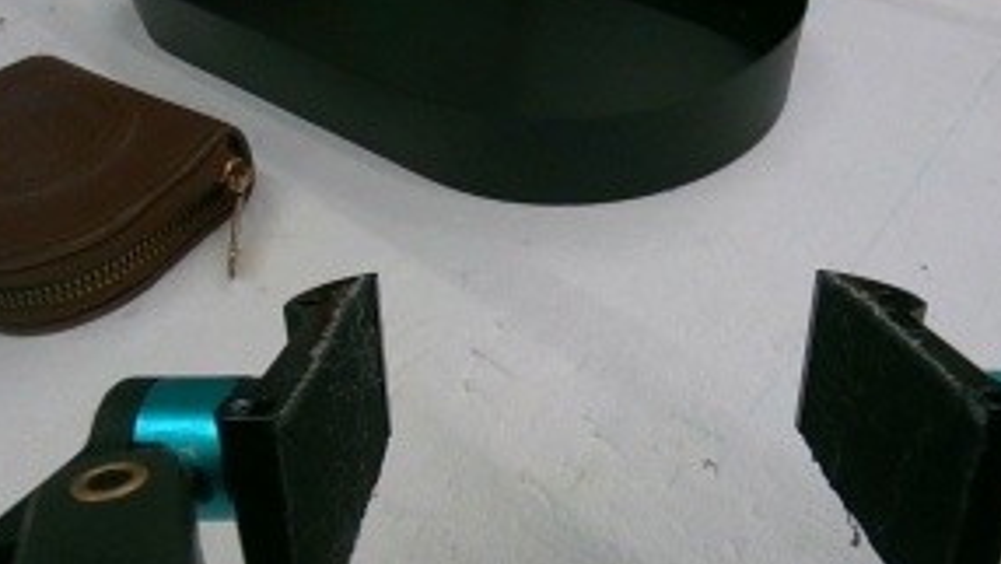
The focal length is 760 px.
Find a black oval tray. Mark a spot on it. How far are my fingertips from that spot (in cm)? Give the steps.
Where the fingertips would meet: pixel (594, 414), depth: about 11.2 cm
Black oval tray: pixel (565, 75), depth: about 27.3 cm
Ahead = object depth - fingertip depth = 27.3 - 11.2 = 16.1 cm
Right of the fingertips: about 0.2 cm
Down from the fingertips: about -11.2 cm
Total distance = sqrt(ahead^2 + right^2 + down^2) = sqrt(16.1^2 + 0.2^2 + (-11.2)^2) = 19.6 cm
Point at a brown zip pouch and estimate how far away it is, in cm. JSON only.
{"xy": [33, 187], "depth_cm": 20.6}
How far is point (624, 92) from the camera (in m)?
0.263
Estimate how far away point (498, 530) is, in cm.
15.8
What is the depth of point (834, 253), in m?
0.205
